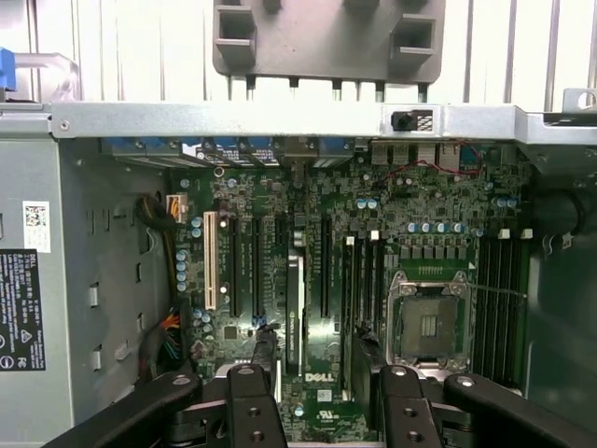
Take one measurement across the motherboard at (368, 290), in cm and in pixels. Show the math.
Physical span ~ 30.9 cm
Edge pixels: (184, 301), (524, 281)
Span in pixels = sqrt((524 - 184)**2 + (301 - 281)**2) = 341 px
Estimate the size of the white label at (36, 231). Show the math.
Physical span ~ 2.5 cm
Edge pixels: (35, 202), (37, 251)
Span in pixels = sqrt((37 - 35)**2 + (251 - 202)**2) = 49 px
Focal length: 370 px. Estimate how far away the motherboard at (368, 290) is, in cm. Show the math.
Distance = focal length * physical span / span in pixels = 370 * 30.9 / 341 = 33.5 cm
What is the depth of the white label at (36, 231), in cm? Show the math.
Distance = focal length * physical span / span in pixels = 370 * 2.5 / 49 = 18.9 cm
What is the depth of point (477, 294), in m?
0.335
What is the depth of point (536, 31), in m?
0.335
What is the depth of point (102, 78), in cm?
33.8
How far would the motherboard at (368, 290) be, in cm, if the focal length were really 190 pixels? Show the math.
Distance = focal length * physical span / span in pixels = 190 * 30.9 / 341 = 17.2 cm
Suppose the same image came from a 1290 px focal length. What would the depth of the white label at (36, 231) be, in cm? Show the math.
Distance = focal length * physical span / span in pixels = 1290 * 2.5 / 49 = 65.8 cm
